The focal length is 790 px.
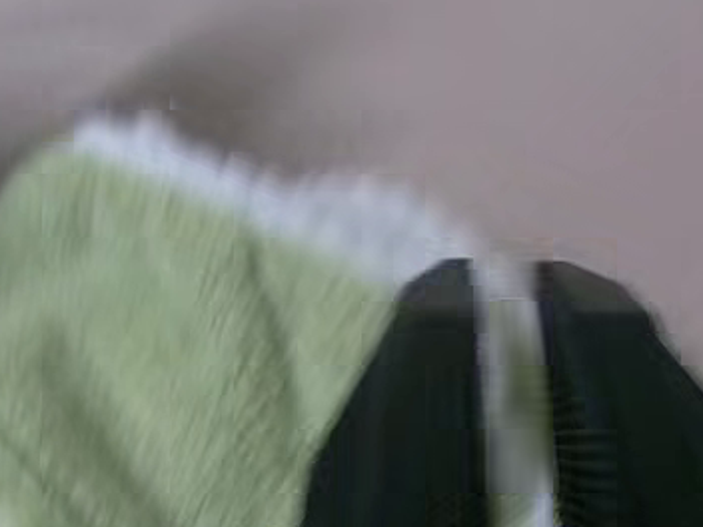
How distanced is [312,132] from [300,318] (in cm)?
10.2

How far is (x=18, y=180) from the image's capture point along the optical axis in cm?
21.5

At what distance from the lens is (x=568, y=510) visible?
7.3 cm

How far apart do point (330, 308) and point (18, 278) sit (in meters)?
0.10

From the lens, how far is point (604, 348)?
7.4cm

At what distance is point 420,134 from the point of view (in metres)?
0.22

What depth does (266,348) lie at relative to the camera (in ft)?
0.45

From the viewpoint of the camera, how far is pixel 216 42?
27.2 cm

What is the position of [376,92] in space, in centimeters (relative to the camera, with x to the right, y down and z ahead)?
(0.8, -5.2, 23.8)

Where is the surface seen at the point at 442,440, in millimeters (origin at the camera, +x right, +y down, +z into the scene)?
(8, 15, 67)

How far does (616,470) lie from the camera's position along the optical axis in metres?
0.07

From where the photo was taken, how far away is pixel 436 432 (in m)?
0.07

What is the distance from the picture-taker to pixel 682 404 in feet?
0.23

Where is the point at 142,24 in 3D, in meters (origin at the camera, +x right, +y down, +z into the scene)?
(-0.076, -0.088, 0.289)
